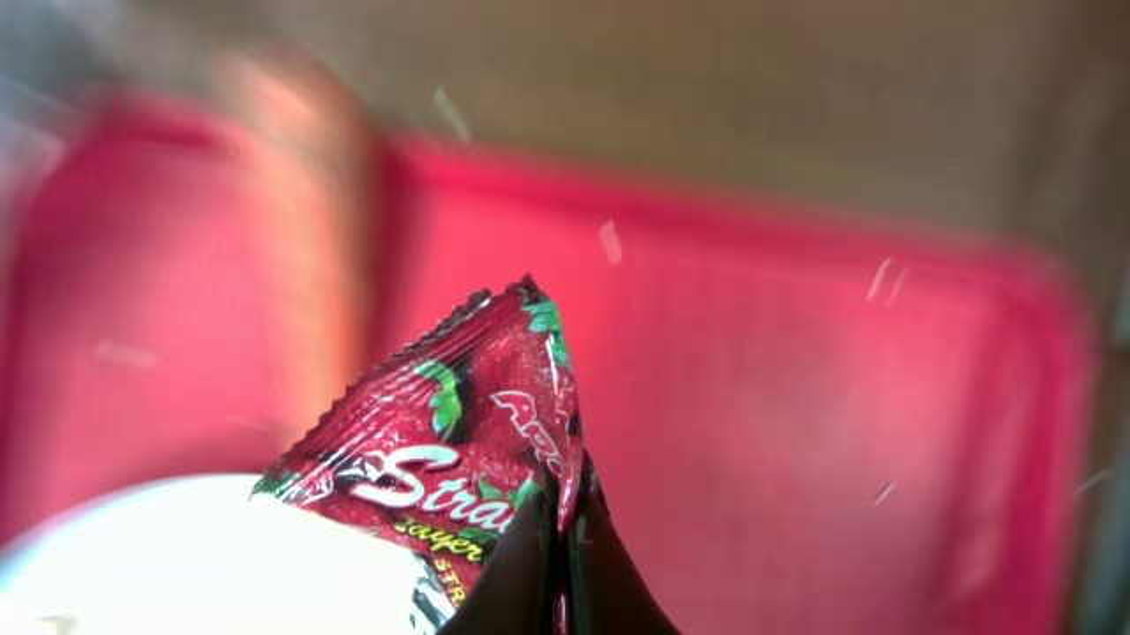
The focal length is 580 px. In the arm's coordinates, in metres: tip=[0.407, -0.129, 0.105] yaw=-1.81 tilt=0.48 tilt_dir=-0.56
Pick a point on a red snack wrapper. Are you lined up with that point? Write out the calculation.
Red snack wrapper: pixel (463, 440)
Spot straight below the gripper: (512, 408)
Gap right in the image ≈ -0.016 m
Gap up in the image ≈ 0.011 m (measured in the arm's xy plane; from this camera angle, the point appears below the landing spot)
Image right, in the arm's axes = (cos(yaw), sin(yaw)) = (cos(-1.81), sin(-1.81)) = (-0.237, -0.972)
Image up, in the arm's axes = (-sin(yaw), cos(yaw)) = (0.972, -0.237)
Move = gap right × image right + gap up × image up = -0.016 × (-0.237, -0.972) + 0.011 × (0.972, -0.237) = (0.014, 0.013) m
Target = tip + move = (0.407, -0.129) + (0.014, 0.013) = (0.421, -0.116) m
Length of the move = √(0.014² + 0.013²) = 0.019 m
Lined up (within 0.02 m)? 0.019 < 0.02, so yes
